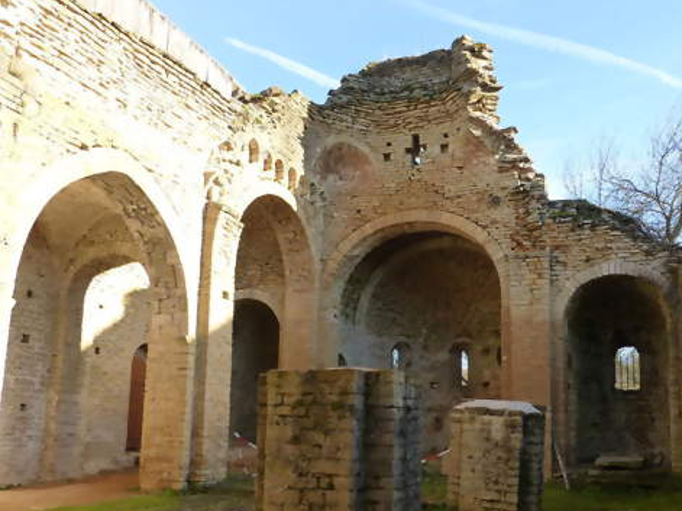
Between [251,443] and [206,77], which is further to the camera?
[251,443]

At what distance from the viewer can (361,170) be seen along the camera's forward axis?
54.6 feet

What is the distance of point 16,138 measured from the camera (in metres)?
8.79

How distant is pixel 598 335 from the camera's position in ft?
55.7

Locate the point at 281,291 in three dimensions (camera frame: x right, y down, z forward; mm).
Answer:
(-1455, 895, 16728)

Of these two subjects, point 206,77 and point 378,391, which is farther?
point 206,77

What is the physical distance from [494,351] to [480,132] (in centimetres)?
605

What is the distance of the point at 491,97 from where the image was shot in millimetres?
16050

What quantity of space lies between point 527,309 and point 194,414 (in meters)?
7.28

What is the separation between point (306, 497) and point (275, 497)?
0.27 metres

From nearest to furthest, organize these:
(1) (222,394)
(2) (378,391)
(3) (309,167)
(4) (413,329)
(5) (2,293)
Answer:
(2) (378,391) < (5) (2,293) < (1) (222,394) < (3) (309,167) < (4) (413,329)

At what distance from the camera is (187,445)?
11.4m

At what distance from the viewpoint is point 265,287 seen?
16.9m

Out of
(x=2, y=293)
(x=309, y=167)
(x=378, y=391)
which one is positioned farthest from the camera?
(x=309, y=167)

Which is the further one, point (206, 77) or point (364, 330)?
point (364, 330)

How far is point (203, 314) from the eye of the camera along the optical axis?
11981mm

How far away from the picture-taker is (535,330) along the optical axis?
1431 centimetres

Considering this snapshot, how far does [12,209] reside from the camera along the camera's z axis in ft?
28.3

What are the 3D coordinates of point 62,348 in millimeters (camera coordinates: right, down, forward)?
(-5443, 1821, 13379)

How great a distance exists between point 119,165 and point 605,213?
32.7 feet

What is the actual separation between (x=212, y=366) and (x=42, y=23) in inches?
234

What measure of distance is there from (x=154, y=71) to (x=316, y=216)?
5.85 meters

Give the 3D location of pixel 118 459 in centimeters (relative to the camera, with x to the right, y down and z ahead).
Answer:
(-482, 442, 1461)
